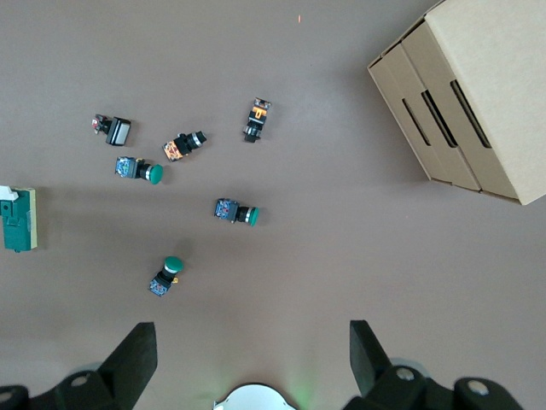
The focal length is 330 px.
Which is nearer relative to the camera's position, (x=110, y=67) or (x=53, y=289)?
(x=110, y=67)

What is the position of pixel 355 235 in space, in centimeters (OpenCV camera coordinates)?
(15.8, 5.7, 65.0)

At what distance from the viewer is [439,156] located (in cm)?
51.7

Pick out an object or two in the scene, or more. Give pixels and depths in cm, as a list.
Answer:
- load switch (16, 220): 62.2 cm

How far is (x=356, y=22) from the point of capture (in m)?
0.574

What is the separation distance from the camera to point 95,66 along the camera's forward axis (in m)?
0.600

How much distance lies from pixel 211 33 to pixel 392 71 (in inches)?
12.66

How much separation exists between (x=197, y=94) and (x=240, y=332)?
0.487m

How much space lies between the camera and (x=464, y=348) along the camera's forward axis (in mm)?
691

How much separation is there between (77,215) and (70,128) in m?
0.170

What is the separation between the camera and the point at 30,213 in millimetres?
640

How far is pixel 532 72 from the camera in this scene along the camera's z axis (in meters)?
0.351

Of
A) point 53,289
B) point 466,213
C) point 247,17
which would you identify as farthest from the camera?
point 53,289

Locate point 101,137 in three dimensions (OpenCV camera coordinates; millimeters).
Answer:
(-332, -130, 625)

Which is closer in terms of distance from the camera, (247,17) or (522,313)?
(247,17)

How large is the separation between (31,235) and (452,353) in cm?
89.9

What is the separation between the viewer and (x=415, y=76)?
17.34 inches

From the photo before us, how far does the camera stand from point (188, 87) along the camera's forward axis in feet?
1.978
